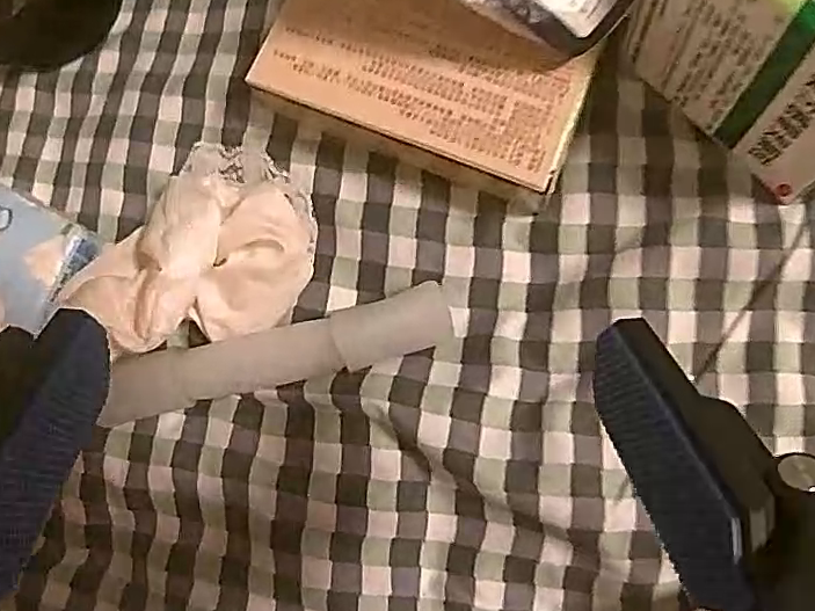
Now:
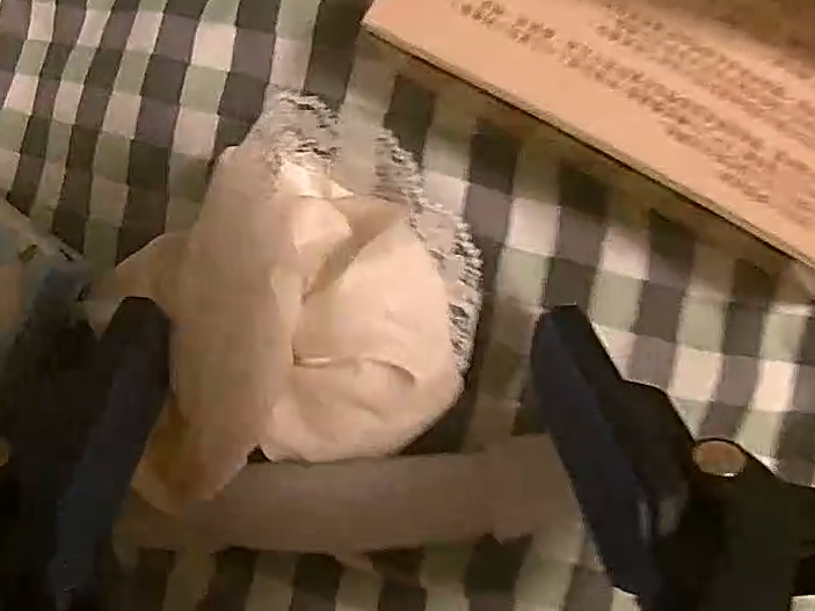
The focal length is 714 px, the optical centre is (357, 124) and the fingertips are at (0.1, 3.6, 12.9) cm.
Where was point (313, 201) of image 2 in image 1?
[225, 189]
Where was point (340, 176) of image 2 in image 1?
[242, 174]
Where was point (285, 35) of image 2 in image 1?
[211, 99]
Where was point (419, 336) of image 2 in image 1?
[287, 257]
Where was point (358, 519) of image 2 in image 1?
[263, 372]
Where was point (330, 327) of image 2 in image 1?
[237, 262]
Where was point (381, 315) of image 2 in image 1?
[266, 250]
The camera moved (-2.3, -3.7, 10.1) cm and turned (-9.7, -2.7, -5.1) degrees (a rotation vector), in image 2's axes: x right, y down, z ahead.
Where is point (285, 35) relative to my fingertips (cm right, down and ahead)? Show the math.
Same point in image 1: (211, 99)
Lens distortion: small
Without the rotation = (211, 99) rotated by (9.7, 2.7, 5.1) degrees = (251, -35)
Disparity in y = -35 − 35 = -70 px
Pixels from centre = -35 − 124 = -159 px
Depth = (focal length × move down − pixels from centre × move ahead) / disparity = (714 × (-3.7) − (-159) × 10.1) / (-70) = (-2641.8 − (-1605.9)) / (-70) = -1035.9 / (-70) = 14.8 cm
Right of the camera = (x − centre x) × depth / focal length = (285 − 357) × 14.8 / 714 = -1.5 cm
Down from the camera = (y − centre y) × depth / focal length = (35 − 124) × 14.8 / 714 = -1.8 cm
Offset = (right, down, depth) − fingertips = (-1.5, -1.8, 14.8) − (0.1, 3.6, 12.9) = (-1.6, -5.4, 1.9) cm
Is that point where the fingertips would close? no
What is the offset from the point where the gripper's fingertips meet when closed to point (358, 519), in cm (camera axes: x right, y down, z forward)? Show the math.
Same point in image 1: (263, 372)
Lens distortion: too large to triangulate
Estimated depth ≈ 11.3 cm
Right of the camera ≈ 0.0 cm
Down from the camera ≈ 7.0 cm
Offset = (right, down, depth) − fingertips = (0.0, 7.0, 11.3) − (0.1, 3.6, 12.9) = (-0.1, 3.4, -1.6) cm
Is that point where the fingertips would close? no
